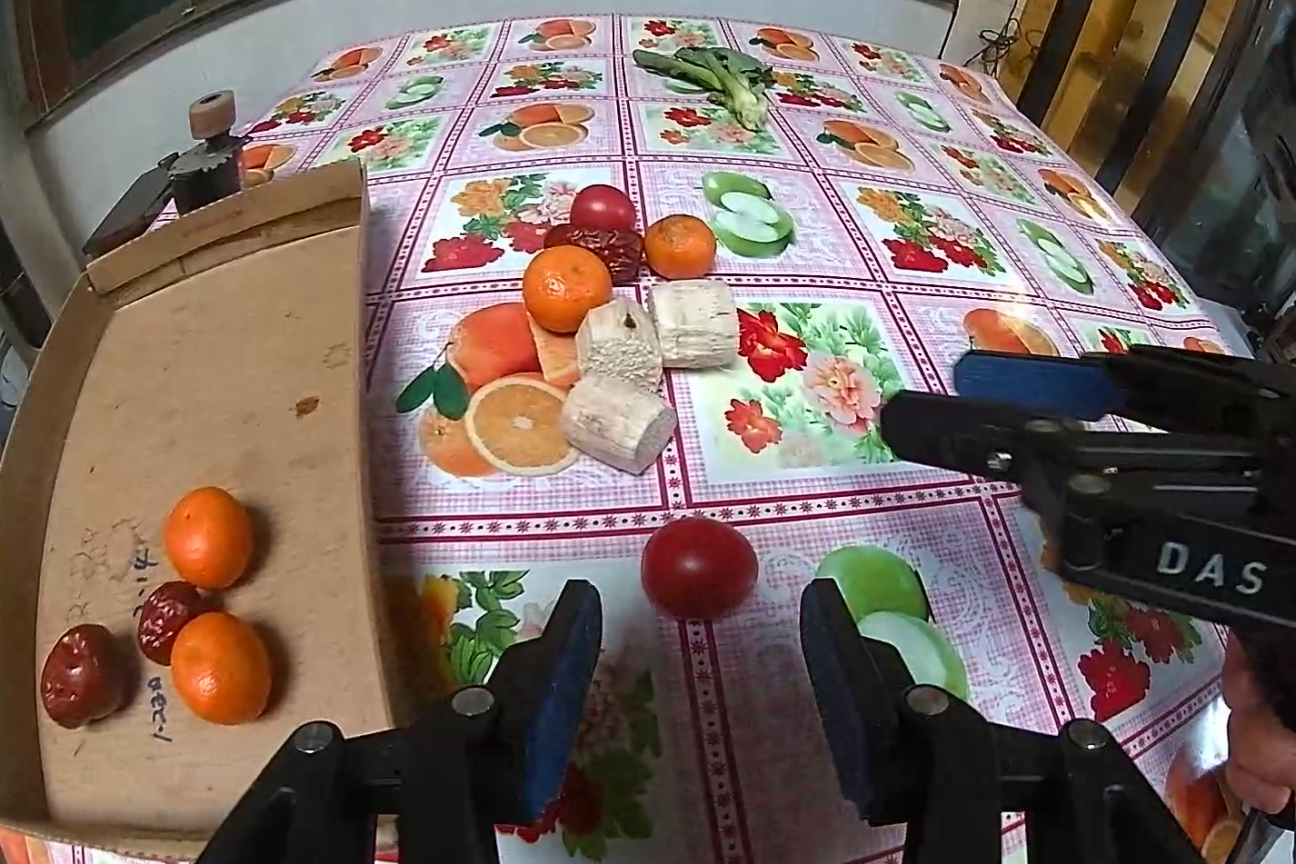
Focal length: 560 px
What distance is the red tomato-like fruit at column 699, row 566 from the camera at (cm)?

15.0 centimetres.

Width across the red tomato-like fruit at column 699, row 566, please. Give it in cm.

3.2 centimetres.

